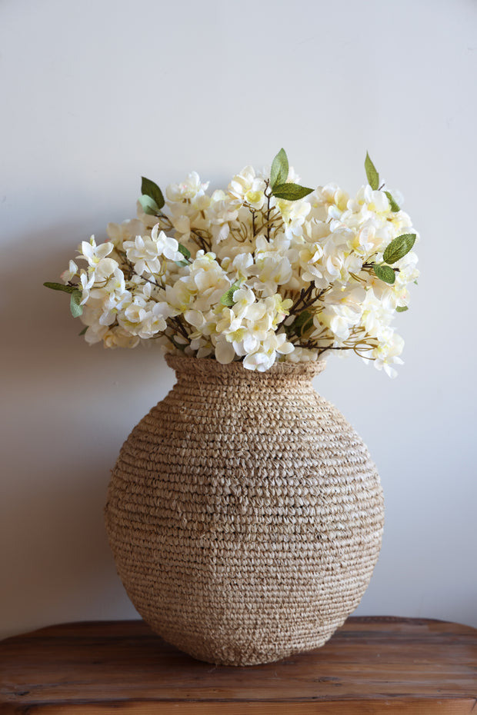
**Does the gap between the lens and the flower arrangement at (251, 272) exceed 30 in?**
yes

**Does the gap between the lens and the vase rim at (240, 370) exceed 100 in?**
no

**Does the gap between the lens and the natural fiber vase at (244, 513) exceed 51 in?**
no

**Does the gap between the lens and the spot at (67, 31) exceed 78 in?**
no

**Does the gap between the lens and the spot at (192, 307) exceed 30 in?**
yes

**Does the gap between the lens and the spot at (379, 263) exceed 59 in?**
no

